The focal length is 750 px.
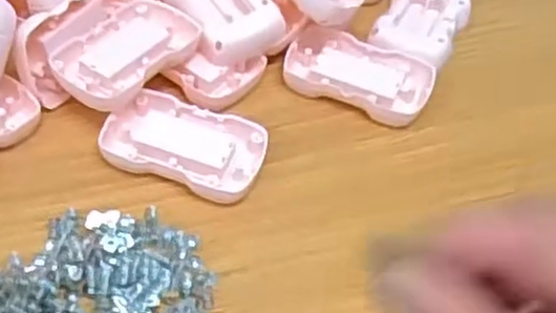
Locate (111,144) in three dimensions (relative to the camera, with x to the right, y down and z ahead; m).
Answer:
(-0.092, -0.007, 0.408)

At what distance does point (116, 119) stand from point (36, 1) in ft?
0.31

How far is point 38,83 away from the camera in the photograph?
427 millimetres

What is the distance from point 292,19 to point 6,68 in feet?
0.60

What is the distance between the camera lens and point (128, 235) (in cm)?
37.3

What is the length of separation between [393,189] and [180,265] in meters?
0.13

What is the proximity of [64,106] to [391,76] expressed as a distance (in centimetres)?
20.2

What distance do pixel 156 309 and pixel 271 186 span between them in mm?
101

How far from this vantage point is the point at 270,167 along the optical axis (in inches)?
16.79

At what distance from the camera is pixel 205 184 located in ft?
1.30

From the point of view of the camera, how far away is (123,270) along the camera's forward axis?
361mm

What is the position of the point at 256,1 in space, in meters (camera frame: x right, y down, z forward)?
(-0.014, -0.096, 0.467)

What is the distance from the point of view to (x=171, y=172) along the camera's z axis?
0.40 metres

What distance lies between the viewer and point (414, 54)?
0.49m

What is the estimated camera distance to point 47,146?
0.41 m

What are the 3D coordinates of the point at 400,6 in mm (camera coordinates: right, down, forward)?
(83, -102, 526)

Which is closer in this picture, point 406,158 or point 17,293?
point 17,293

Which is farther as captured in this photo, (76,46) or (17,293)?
(76,46)

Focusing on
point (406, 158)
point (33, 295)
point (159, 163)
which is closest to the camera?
point (33, 295)

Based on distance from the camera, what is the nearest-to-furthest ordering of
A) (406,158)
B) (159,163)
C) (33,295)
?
(33,295) → (159,163) → (406,158)

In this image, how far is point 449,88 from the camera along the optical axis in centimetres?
50.1

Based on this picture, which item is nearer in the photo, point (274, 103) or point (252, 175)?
point (252, 175)

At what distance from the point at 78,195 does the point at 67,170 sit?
19 millimetres
